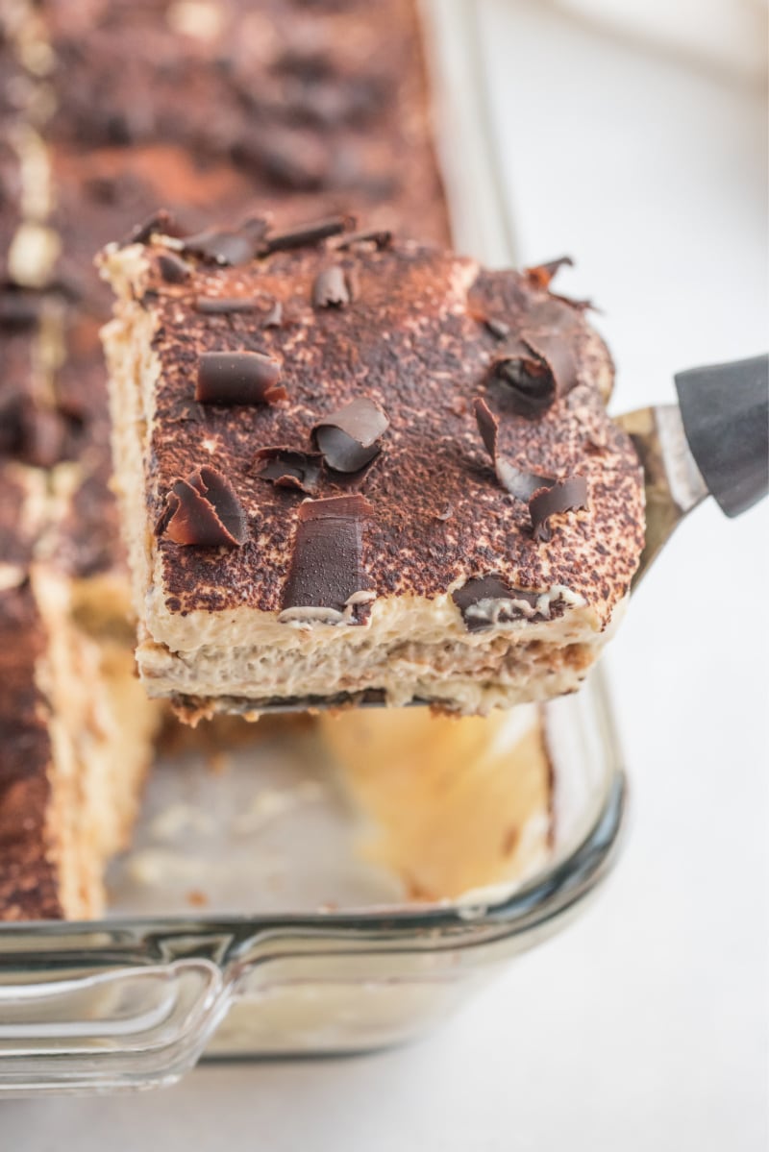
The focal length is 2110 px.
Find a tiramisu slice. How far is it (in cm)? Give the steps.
Location: (361, 474)
Edge pixels: (108, 345), (619, 602)
Apparent span = √((619 - 108)² + (602 - 345)²) = 572 px
True span ≈ 8.9 cm
Depth = focal length × true span / apparent span = 2110 × 8.9 / 572 = 32.8 cm
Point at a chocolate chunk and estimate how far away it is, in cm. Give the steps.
Location: (329, 563)
Edge pixels: (321, 623), (338, 497)
Apparent span = √((338 - 321)² + (623 - 497)²) = 127 px
True span ≈ 1.9 cm
Depth = focal length × true span / apparent span = 2110 × 1.9 / 127 = 31.6 cm
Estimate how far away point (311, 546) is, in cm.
31.1
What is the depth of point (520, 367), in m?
0.33
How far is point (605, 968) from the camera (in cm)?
42.4
